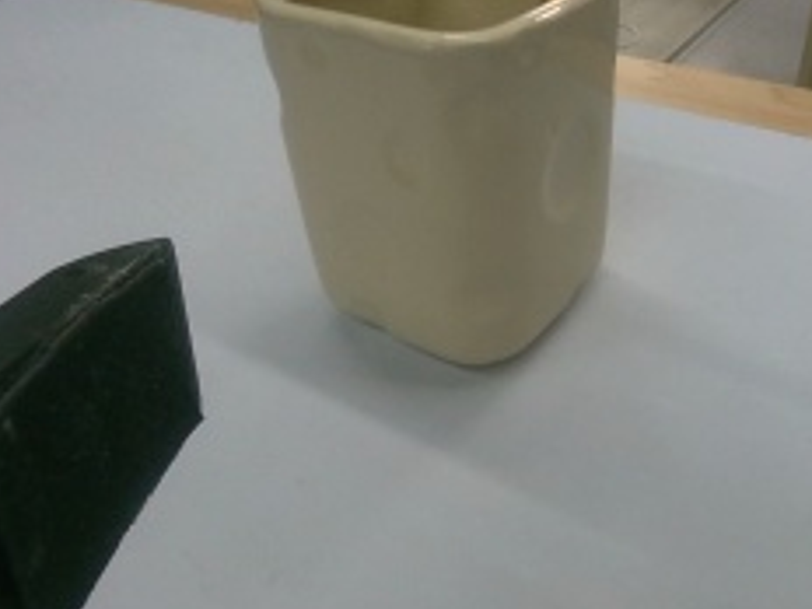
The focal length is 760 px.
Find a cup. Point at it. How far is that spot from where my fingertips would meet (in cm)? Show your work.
Where the fingertips would meet: pixel (577, 327), depth ≈ 11.2 cm
Cup: pixel (446, 148), depth ≈ 18.7 cm
Ahead = object depth − fingertip depth = 18.7 − 11.2 = 7.5 cm
Right of the fingertips ≈ -2.6 cm
Down from the fingertips ≈ -3.9 cm
Total distance = √(ahead² + right² + down²) = √(7.5² + (-2.6)² + (-3.9)²) = 8.8 cm
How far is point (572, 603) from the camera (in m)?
0.18
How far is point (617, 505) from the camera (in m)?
0.20
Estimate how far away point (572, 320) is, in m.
0.26
